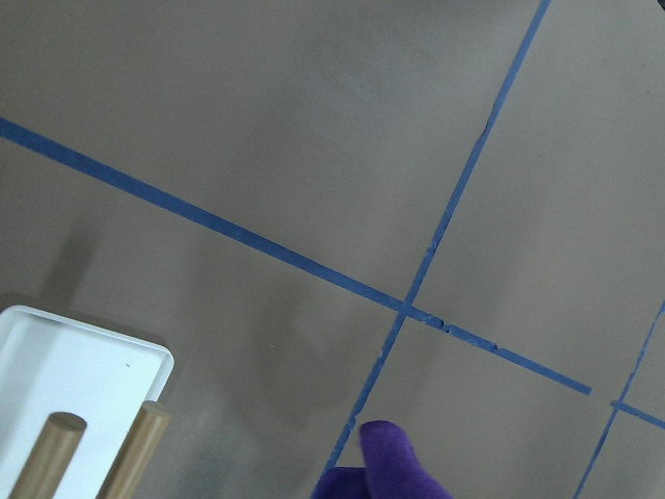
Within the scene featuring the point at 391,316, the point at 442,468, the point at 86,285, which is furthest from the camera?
the point at 442,468

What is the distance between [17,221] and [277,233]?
0.162 m

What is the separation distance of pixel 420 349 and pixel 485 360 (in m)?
0.089

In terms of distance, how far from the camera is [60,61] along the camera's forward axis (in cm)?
27.3

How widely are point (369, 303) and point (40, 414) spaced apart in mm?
246

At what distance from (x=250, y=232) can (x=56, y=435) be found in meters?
0.190

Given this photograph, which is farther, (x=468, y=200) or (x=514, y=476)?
(x=514, y=476)

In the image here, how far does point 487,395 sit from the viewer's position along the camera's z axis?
0.503m

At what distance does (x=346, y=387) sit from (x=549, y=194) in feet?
0.915

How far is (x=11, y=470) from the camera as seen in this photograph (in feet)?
0.985

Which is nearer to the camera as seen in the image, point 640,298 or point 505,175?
point 505,175

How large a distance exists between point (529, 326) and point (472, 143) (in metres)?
0.212

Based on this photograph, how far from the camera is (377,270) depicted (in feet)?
1.331

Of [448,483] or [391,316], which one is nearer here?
[391,316]

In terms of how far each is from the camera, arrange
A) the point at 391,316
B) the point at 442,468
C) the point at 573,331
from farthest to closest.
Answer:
1. the point at 573,331
2. the point at 442,468
3. the point at 391,316

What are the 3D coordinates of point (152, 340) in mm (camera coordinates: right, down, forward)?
(-123, 60, 329)

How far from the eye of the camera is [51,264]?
0.291 metres

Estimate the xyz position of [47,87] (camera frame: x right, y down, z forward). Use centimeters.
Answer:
(-16.2, -9.3, 27.3)

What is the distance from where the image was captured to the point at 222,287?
345 millimetres

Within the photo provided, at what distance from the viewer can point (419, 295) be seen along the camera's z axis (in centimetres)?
43.3

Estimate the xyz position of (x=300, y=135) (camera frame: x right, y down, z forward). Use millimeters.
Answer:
(-23, -85, 350)

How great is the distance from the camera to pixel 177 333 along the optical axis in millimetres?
336

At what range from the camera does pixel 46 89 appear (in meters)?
0.273
